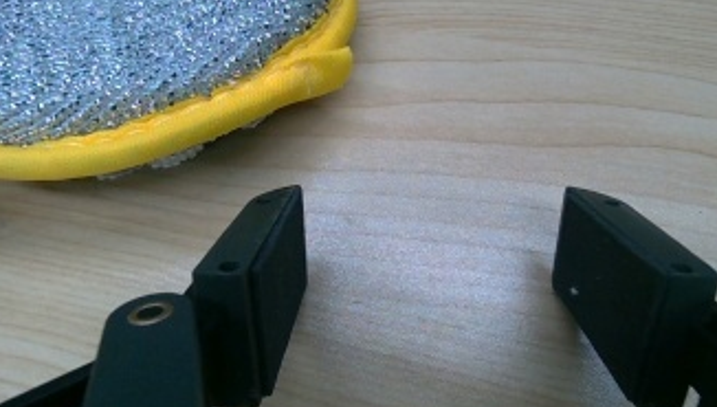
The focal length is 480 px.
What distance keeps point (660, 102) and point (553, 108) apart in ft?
0.102

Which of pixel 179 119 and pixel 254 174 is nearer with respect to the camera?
pixel 179 119

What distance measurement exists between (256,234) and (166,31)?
0.207 feet

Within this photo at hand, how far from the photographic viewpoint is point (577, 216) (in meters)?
0.084

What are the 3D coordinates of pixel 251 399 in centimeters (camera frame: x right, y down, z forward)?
(-1.6, 2.9, 7.1)

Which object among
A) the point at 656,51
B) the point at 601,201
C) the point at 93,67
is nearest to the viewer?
the point at 601,201

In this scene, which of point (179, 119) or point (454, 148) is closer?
point (179, 119)

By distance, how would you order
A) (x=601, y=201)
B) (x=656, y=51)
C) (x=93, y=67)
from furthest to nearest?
(x=656, y=51)
(x=93, y=67)
(x=601, y=201)

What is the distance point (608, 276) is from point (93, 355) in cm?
10.4

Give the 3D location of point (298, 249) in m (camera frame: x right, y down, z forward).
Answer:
(-0.011, 0.009, 0.091)

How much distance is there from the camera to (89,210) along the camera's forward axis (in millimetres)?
123

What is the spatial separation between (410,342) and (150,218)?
0.070 metres

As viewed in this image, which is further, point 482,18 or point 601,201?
point 482,18

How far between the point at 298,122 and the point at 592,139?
3.14 inches

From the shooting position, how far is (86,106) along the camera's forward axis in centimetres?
10.6

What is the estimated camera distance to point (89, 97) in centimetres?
10.6

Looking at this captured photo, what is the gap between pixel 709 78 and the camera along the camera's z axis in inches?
5.17

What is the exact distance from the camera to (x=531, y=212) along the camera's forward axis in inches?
4.53

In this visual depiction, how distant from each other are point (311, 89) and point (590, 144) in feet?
0.244

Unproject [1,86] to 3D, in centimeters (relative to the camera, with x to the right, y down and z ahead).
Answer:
(-7.7, -2.5, 10.8)

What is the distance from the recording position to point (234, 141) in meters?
0.131

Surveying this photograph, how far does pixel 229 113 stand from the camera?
0.349 feet

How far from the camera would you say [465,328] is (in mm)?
103
